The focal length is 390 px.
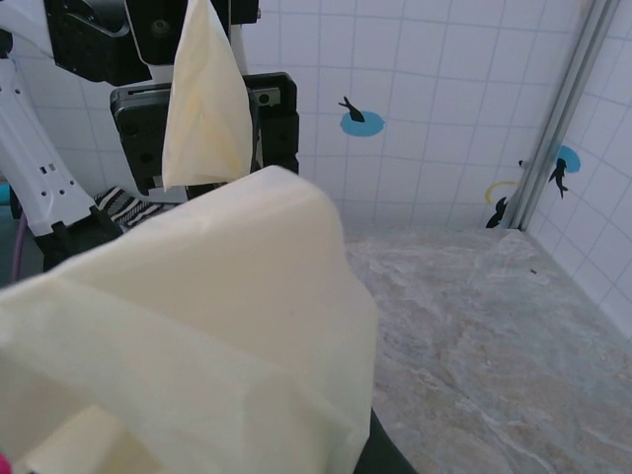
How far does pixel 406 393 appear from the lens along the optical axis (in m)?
0.467

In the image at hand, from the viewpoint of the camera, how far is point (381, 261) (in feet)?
2.279

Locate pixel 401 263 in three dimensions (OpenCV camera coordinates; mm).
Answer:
(146, 46, 692)

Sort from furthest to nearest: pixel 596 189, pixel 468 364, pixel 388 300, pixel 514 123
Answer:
pixel 514 123, pixel 596 189, pixel 388 300, pixel 468 364

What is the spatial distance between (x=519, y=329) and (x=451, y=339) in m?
0.113

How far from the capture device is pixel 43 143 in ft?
1.441

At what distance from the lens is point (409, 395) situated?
464 mm

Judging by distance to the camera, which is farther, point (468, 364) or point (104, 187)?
point (104, 187)

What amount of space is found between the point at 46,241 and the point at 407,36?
62.7 cm

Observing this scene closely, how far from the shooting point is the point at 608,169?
63.6cm

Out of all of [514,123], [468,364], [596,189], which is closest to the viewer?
[468,364]

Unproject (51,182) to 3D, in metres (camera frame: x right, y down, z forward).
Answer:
(-0.309, -0.064, 0.441)

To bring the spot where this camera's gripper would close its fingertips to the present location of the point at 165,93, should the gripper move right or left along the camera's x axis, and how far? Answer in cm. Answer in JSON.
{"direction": "left", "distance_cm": 8.3}

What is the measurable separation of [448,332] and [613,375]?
0.215 metres

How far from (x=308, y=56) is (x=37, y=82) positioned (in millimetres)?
480

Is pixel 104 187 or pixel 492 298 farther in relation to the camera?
pixel 104 187

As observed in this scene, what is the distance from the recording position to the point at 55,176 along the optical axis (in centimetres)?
44.5

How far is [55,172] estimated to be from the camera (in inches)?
17.52

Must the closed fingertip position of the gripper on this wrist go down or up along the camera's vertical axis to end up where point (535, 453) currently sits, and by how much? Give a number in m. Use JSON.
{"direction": "down", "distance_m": 0.199}

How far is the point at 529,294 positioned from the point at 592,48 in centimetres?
43.8

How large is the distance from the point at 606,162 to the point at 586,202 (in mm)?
77

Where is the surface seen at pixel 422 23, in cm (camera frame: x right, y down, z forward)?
(17.5, -36.6, 65.4)

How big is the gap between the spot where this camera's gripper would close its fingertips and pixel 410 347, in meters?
0.465

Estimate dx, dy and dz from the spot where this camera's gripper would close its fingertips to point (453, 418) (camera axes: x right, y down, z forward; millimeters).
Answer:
(153, 174, 348)

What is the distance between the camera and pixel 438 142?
30.42 inches

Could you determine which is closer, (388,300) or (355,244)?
(388,300)

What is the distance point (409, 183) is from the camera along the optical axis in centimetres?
81.9
